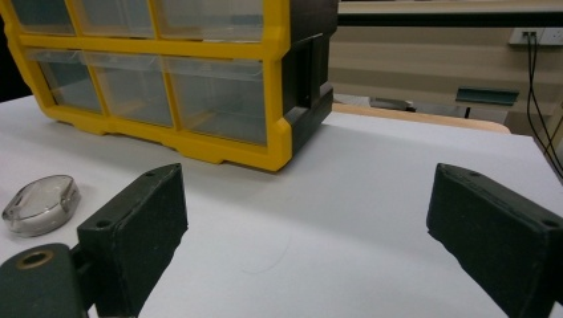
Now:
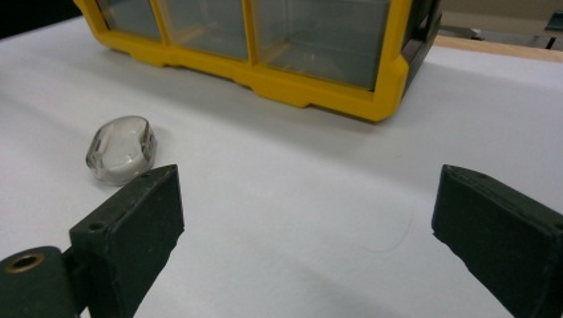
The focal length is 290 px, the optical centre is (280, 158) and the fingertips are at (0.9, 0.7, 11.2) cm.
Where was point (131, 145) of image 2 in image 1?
[51, 199]
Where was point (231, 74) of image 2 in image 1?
[159, 139]
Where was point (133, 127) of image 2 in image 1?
[57, 184]
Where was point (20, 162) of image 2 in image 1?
out of view
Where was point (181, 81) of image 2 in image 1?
[117, 146]
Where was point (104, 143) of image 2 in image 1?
[25, 199]
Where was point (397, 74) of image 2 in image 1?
[280, 132]
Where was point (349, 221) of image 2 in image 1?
[236, 252]
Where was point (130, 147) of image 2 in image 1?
[50, 200]
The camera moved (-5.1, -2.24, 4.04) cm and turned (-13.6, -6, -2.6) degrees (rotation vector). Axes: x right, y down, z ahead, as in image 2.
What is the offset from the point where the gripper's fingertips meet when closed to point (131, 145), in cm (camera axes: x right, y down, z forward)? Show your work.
Same point in image 1: (51, 199)
Lens distortion: small, but the point shifts too little to triangulate reliably
Depth by eye ≈ 20.8 cm
Right of the camera = (x − centre x) × depth / focal length = (131 − 280) × 20.8 / 290 = -10.7 cm
Down from the camera = (y − centre y) × depth / focal length = (145 − 158) × 20.8 / 290 = -0.9 cm
Offset = (right, down, depth) − fingertips = (-10.7, -0.9, 20.8) − (0.9, 0.7, 11.2) = (-11.6, -1.6, 9.6) cm
Between the fingers? no
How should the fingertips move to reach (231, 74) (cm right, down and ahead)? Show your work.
Same point in image 1: (159, 139)
Lens distortion: small
Corrected for the turn = (159, 139) rotated by (13.6, 6, 2.6) degrees = (191, 65)
Disparity in x = 191 − 231 = -40 px
Pixels from centre = 191 − 280 = -89 px
Depth = (focal length × move right − pixels from centre × move ahead) / disparity = (290 × (-5.1) − (-89) × 4.04) / (-40) = (-1479 − (-359.56)) / (-40) = -1119.44 / (-40) = 28.0 cm
Right of the camera = (x − centre x) × depth / focal length = (231 − 280) × 28.0 / 290 = -4.7 cm
Down from the camera = (y − centre y) × depth / focal length = (74 − 158) × 28.0 / 290 = -8.1 cm
Offset = (right, down, depth) − fingertips = (-4.7, -8.1, 28.0) − (0.9, 0.7, 11.2) = (-5.6, -8.8, 16.8) cm
Between the fingers? no
